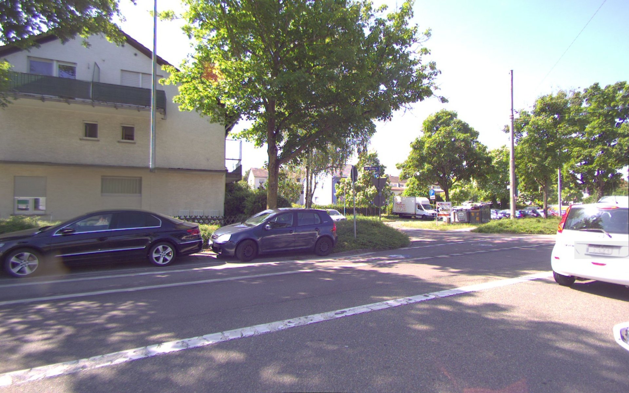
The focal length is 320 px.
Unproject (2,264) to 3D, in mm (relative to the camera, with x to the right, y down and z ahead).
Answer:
(-6691, 1348, 6872)

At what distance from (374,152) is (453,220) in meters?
20.6

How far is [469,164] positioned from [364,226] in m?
20.6

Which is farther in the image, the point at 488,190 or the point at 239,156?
the point at 488,190

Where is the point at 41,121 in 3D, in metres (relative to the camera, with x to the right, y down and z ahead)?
(-13.02, -3.53, 15.27)

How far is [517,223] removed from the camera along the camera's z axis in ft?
68.2

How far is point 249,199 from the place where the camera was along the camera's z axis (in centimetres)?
1665

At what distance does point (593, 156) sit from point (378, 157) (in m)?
24.1

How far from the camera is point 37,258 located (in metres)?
7.11

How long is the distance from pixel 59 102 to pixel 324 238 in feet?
45.8

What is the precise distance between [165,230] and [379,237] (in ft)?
24.9

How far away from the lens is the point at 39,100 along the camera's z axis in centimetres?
1451

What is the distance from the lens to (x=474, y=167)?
29.8m

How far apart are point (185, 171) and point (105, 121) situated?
4.42 metres

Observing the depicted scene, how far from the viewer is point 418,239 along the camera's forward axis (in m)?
15.1

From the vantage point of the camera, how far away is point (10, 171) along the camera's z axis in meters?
14.8

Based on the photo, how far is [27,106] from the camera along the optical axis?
15.1 m

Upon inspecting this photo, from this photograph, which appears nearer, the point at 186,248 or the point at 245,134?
the point at 186,248

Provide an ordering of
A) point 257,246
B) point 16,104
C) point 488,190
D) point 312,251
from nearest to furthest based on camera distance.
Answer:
1. point 257,246
2. point 312,251
3. point 16,104
4. point 488,190

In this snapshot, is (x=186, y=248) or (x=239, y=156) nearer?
(x=186, y=248)

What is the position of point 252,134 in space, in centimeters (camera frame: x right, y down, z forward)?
(-313, -297, 1556)

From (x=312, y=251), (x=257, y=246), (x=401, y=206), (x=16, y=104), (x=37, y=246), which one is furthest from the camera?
(x=401, y=206)

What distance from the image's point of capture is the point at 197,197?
58.7 ft
